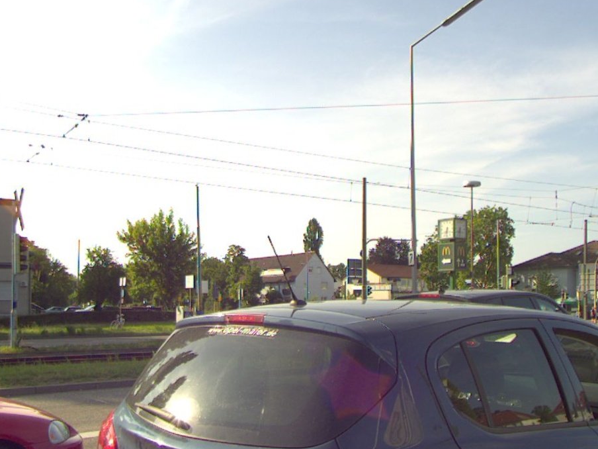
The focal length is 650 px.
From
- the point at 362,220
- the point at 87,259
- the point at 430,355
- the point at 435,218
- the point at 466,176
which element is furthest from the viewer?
the point at 466,176

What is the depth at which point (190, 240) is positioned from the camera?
63.1 m

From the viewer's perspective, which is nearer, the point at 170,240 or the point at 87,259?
the point at 87,259

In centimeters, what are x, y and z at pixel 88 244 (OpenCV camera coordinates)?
(-1809, 165, 5448)

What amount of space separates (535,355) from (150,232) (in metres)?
57.7

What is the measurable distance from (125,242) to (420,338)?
61.0 m

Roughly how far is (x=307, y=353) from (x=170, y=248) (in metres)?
58.3

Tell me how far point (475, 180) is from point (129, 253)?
105ft

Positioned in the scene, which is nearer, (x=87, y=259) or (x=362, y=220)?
(x=362, y=220)

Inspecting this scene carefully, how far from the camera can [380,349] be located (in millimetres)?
2144

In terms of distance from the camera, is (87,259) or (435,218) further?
(87,259)

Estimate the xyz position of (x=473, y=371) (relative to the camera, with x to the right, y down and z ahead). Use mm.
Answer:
(591, 487, 2280)

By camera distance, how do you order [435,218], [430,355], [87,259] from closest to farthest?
1. [430,355]
2. [435,218]
3. [87,259]

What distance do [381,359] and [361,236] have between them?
140 feet

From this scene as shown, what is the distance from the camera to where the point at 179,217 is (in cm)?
6288

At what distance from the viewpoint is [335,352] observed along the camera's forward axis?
2152 mm

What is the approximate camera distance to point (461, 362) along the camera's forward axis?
2.41 metres

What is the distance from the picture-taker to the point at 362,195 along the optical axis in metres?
45.1

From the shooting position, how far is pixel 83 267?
180ft

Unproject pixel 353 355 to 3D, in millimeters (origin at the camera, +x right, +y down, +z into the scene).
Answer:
(173, 409, 2102)

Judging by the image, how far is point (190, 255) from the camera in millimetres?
61171

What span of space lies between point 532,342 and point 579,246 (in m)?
86.8

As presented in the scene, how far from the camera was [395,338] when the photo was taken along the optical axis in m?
2.20
